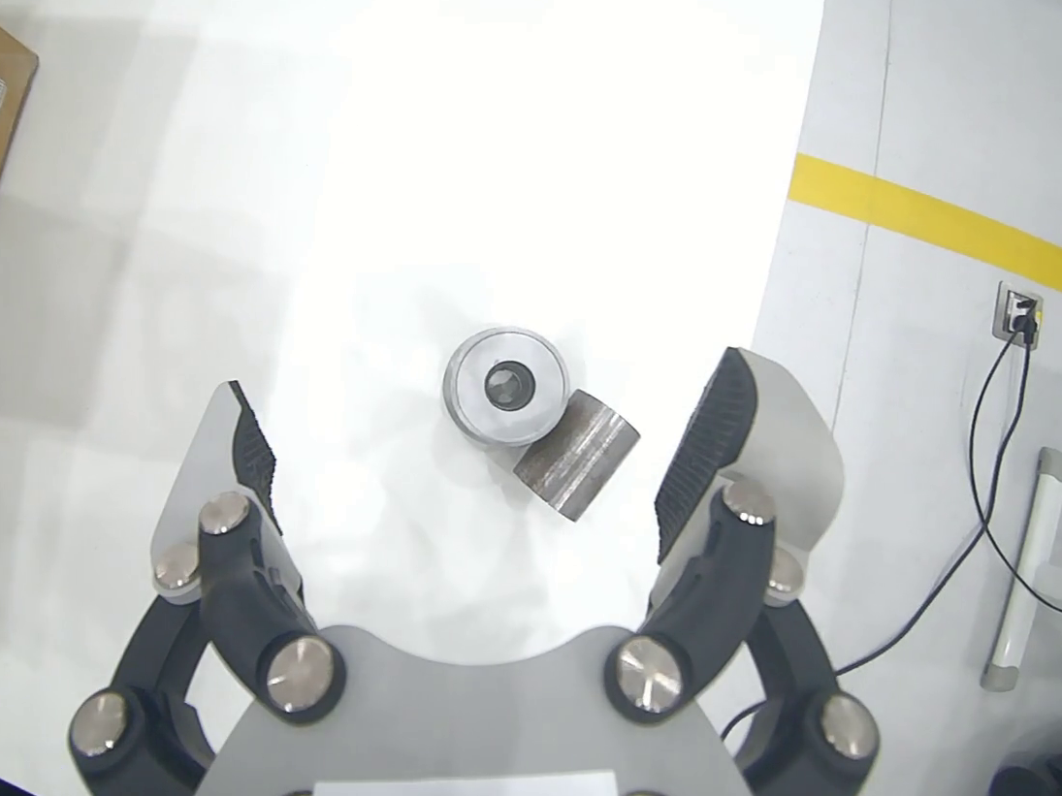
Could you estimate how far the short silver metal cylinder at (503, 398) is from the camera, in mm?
191 mm
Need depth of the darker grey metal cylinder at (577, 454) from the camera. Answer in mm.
207 mm
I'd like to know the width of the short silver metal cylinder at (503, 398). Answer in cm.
5.0 cm
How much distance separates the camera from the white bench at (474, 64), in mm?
253 mm
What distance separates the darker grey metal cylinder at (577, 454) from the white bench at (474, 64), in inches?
8.4 in
